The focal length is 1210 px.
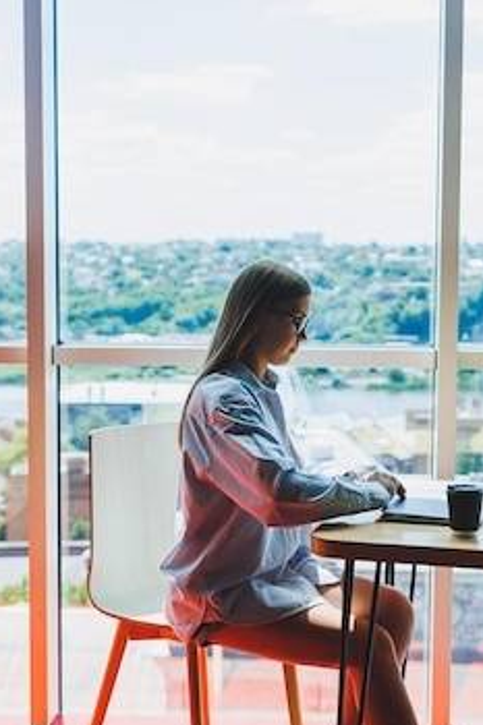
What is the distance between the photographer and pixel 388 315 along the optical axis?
10.5 ft

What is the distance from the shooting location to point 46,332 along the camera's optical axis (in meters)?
3.16

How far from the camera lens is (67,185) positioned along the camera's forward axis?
325 cm

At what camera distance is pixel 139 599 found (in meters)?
2.87

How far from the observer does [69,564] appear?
3308 mm

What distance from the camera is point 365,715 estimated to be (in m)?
2.47

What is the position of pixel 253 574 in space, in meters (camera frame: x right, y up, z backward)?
(0.03, -0.45, -2.55)

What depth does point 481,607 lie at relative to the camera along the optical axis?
3.16m

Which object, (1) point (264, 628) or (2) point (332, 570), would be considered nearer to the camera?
(1) point (264, 628)

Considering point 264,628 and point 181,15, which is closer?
point 264,628

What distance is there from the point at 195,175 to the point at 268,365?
716 mm

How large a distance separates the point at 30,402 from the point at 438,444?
3.49 ft

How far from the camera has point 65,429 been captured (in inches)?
129

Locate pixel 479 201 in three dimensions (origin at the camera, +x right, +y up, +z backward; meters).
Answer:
(0.62, 0.42, -3.14)

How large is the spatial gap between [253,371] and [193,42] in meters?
1.04

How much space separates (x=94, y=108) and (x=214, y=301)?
600 millimetres

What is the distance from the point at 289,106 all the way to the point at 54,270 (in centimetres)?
76

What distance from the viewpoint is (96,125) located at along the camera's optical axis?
3238mm

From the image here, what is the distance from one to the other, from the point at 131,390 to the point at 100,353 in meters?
0.13

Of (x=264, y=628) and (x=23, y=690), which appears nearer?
(x=264, y=628)

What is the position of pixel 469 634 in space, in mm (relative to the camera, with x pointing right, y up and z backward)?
(603, -721, -3172)
